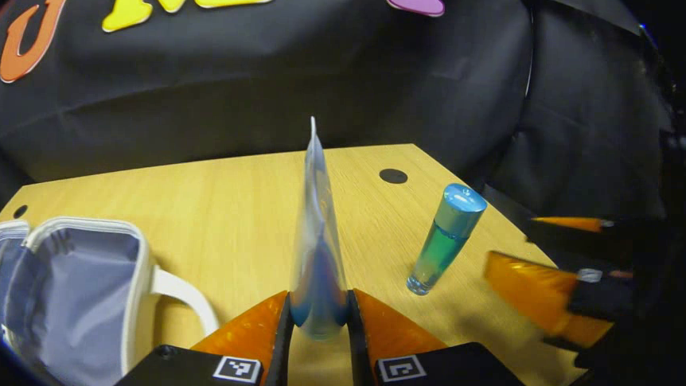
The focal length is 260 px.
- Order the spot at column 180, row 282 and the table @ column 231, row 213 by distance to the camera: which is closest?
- That would be the spot at column 180, row 282.
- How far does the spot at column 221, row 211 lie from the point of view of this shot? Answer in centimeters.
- Around 33.6 centimeters.
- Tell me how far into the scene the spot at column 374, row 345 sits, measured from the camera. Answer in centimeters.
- Maybe 8.2 centimeters.
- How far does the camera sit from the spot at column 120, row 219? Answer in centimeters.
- 28.2 centimeters from the camera.
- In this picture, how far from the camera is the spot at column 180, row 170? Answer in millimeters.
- Around 419 millimeters.
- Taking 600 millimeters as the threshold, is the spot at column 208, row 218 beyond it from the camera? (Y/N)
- N.
